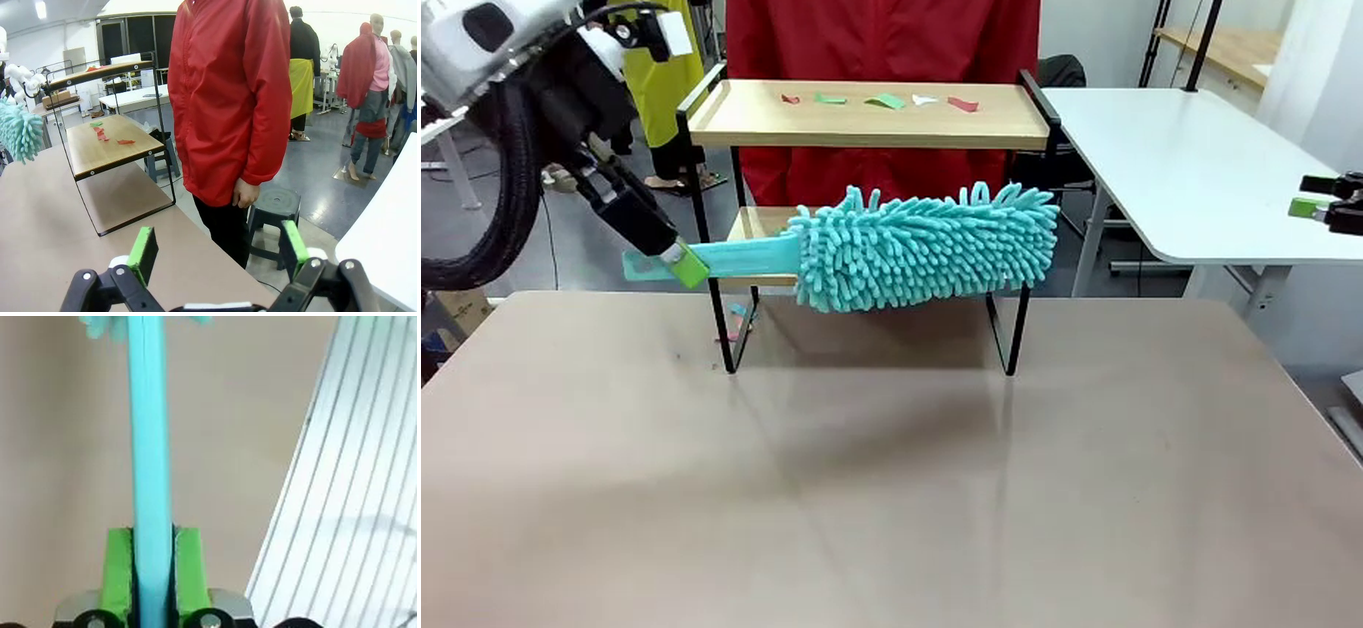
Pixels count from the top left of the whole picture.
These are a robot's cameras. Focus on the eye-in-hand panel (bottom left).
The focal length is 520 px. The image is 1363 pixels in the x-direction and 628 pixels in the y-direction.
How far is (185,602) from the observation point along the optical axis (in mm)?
117

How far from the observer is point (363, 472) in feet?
2.317

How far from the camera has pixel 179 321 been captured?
470 mm

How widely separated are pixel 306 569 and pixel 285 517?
0.077m

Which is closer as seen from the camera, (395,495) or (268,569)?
(268,569)

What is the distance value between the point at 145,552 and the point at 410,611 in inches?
27.87

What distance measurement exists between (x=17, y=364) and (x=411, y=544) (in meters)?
0.598

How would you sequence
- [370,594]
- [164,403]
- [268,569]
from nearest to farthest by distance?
[164,403], [268,569], [370,594]

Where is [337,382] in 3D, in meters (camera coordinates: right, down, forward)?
(0.180, -0.119, 0.698)

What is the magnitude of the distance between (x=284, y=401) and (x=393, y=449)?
29.7 centimetres

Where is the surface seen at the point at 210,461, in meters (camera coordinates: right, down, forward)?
(0.002, -0.010, 0.477)

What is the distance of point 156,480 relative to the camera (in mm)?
129

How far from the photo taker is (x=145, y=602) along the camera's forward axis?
127 millimetres

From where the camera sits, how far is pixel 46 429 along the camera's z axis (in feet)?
1.400

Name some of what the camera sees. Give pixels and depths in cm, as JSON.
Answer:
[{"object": "duster handle", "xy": [146, 432], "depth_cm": 12.8}]

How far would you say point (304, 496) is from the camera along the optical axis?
67.3 centimetres

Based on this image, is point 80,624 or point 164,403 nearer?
point 80,624

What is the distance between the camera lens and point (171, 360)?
0.466 metres
